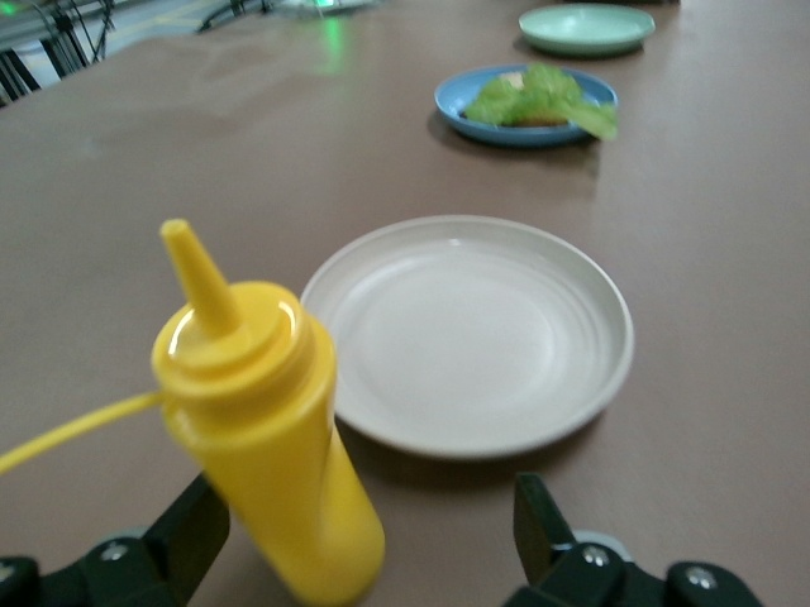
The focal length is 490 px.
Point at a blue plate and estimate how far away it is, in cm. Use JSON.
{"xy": [457, 91], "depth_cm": 57.4}
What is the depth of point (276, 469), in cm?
11.8
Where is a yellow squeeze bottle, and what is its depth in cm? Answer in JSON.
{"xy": [243, 363], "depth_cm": 10.3}
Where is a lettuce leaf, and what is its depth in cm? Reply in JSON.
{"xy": [549, 95], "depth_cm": 47.5}
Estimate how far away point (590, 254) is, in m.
0.369
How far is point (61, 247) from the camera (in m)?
0.414
